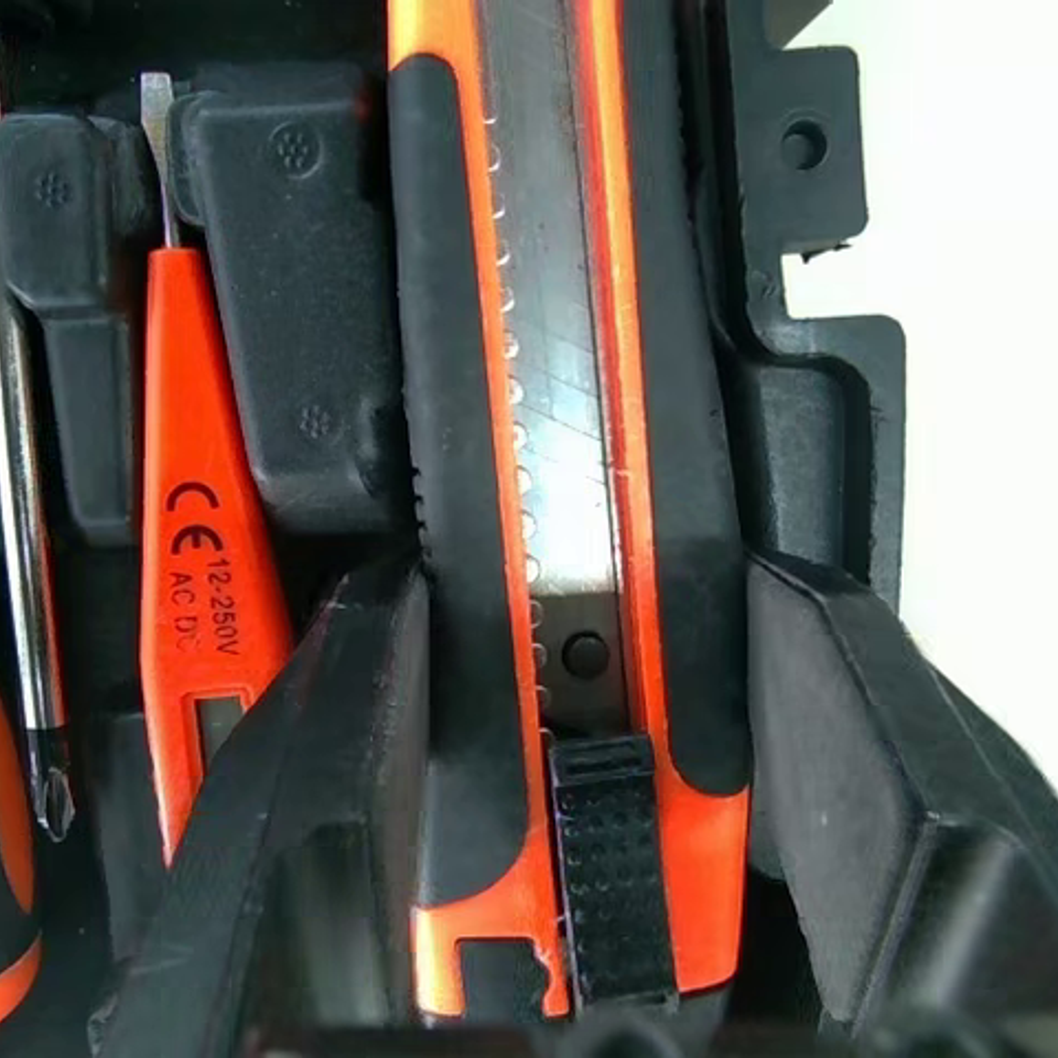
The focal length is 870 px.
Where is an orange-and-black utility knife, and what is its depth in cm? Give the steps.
Position in the image: (585, 858)
Opposite edges: (421, 511), (731, 502)
Size in pixels = √((731 − 421)² + (511 − 502)²) = 310 px
Real size ≈ 3.4 cm
Depth = focal length × real size / size in pixels = 870 × 3.4 / 310 = 9.5 cm
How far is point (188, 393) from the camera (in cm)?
9.7
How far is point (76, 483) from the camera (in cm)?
10.0
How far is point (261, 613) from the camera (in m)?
0.099
